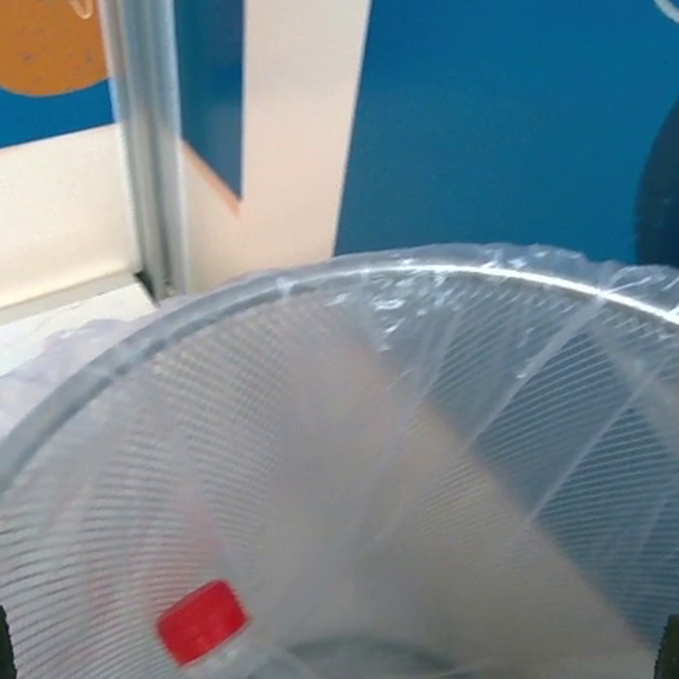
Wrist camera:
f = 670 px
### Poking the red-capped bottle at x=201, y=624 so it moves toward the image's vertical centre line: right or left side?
left

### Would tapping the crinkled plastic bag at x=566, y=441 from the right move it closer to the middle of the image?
yes

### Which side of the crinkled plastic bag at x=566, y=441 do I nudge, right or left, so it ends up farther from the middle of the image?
left

